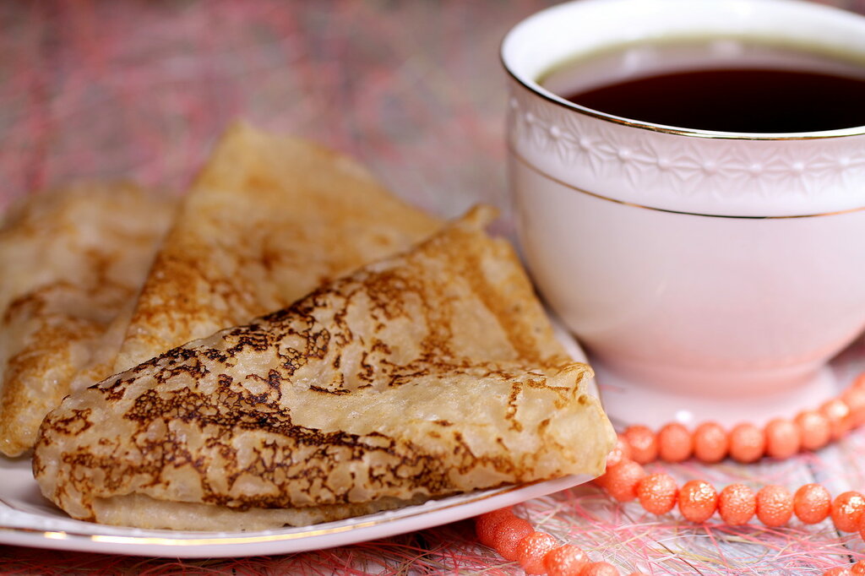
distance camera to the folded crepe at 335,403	26.4 cm
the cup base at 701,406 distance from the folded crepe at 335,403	9.0 cm
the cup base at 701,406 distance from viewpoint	30.9 cm
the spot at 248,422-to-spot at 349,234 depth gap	8.0 cm
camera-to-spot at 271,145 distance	36.0 cm
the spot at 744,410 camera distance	30.9 cm
